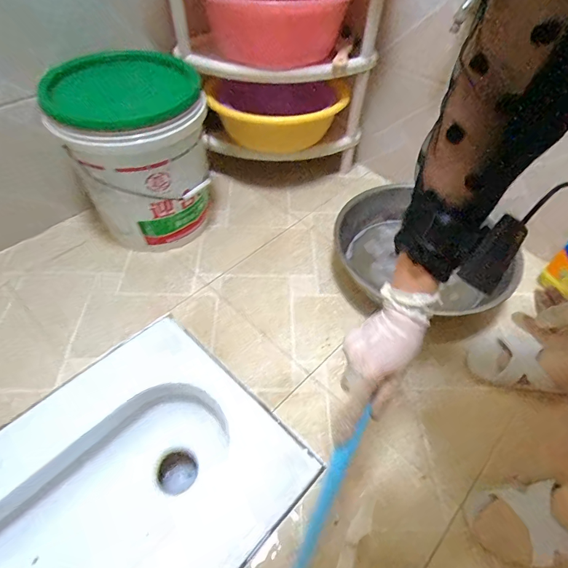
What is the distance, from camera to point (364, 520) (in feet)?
1.266

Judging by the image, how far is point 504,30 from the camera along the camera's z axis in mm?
263

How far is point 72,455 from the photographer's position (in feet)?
1.987

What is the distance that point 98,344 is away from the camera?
0.699m

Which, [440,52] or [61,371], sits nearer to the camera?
[61,371]

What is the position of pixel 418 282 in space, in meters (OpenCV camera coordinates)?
(0.132, -0.002, 0.370)

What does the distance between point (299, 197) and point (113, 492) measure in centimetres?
76.1

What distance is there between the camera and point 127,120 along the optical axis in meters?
0.856

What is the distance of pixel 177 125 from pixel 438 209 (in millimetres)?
492

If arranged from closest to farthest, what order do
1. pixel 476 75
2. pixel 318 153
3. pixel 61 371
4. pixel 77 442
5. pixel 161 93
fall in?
pixel 476 75, pixel 77 442, pixel 61 371, pixel 161 93, pixel 318 153

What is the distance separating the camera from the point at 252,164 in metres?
0.944

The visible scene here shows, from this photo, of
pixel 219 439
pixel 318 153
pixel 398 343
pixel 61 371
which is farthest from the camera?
pixel 318 153

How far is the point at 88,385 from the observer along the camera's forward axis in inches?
25.41

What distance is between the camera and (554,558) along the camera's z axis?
484mm

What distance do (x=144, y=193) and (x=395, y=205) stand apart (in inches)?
21.42

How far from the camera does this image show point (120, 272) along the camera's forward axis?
0.815m

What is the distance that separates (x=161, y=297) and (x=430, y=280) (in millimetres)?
569

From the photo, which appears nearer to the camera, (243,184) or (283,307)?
(283,307)

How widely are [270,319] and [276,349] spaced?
6.9cm

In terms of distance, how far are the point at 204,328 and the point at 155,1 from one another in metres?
0.749

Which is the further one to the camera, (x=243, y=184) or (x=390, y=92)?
(x=243, y=184)

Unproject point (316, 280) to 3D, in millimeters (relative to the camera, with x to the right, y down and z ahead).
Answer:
(71, -7, 826)

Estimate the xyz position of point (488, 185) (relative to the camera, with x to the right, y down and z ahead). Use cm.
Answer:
(17.6, -8.5, 32.5)
